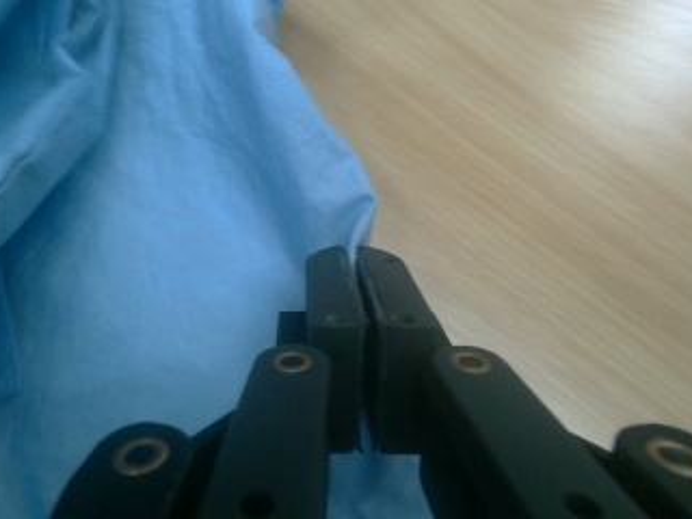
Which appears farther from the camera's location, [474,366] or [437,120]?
[437,120]

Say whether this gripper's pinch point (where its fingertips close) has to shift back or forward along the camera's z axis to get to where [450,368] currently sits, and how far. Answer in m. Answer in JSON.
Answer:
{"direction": "back", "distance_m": 0.045}

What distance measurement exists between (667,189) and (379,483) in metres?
0.116

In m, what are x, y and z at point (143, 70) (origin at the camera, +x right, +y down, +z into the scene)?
(-0.053, -0.050, 0.120)

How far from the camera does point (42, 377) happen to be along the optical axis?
0.283 ft

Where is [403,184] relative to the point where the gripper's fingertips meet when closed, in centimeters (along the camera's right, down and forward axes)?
(1.6, -2.7, 1.6)

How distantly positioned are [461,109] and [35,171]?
113 mm

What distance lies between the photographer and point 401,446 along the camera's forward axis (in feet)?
0.248

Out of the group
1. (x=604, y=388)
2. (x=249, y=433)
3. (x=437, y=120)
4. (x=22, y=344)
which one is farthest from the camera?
(x=437, y=120)

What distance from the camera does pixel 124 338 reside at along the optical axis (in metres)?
0.091

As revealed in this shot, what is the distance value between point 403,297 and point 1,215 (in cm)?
8.3

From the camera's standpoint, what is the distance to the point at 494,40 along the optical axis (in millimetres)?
151

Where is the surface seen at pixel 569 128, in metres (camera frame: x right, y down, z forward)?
(0.065, -0.038, 0.143)

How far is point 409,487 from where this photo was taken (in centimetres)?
8.7

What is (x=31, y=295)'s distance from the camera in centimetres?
9.1

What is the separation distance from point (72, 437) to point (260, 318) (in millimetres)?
41

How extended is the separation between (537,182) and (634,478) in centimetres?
9.4

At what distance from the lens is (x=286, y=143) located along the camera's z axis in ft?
0.338

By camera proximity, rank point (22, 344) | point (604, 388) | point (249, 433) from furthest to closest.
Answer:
1. point (604, 388)
2. point (22, 344)
3. point (249, 433)

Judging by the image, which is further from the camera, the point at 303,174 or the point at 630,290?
the point at 630,290

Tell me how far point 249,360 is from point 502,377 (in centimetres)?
4.8

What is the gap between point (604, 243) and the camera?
13.1cm

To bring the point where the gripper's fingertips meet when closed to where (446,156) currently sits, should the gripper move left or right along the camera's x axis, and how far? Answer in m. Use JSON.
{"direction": "right", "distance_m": 0.028}

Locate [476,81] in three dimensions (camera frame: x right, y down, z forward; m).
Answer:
(0.039, -0.054, 0.145)

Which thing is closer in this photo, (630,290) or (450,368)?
(450,368)

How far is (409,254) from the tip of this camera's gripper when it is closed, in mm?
20

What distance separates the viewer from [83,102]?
107mm
